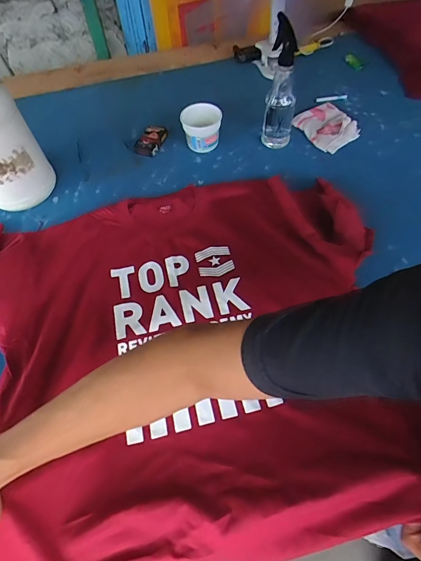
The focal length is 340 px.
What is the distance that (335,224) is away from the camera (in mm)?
648

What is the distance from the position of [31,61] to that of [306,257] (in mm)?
1124

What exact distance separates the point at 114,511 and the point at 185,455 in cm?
10.9

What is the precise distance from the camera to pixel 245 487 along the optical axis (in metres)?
0.440

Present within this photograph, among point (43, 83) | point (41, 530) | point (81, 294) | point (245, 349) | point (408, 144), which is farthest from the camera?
point (43, 83)

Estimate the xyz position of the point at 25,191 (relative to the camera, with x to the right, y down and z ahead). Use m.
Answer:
(-0.386, -0.187, 0.705)

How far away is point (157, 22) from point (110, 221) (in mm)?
806

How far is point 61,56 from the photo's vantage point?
1123 mm

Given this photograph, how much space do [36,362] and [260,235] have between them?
1.477 feet

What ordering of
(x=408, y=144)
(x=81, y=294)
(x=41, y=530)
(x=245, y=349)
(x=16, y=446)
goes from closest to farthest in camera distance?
(x=245, y=349) < (x=16, y=446) < (x=41, y=530) < (x=81, y=294) < (x=408, y=144)

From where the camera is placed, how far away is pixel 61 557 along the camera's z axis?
0.399 meters

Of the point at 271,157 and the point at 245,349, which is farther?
the point at 271,157

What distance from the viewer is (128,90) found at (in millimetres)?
919

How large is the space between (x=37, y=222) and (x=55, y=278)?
0.175m

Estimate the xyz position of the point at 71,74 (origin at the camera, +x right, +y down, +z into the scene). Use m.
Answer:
(-0.428, -0.633, 1.035)

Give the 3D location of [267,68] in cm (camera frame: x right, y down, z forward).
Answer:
(16.4, -60.7, 96.8)

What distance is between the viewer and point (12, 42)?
1.058m

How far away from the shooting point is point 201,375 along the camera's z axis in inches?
11.72

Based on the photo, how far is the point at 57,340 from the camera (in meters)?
0.563

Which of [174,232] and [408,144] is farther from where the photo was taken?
[408,144]

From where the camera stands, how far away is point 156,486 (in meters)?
0.453

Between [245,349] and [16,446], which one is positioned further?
[16,446]

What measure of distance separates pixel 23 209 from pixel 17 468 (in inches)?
23.28
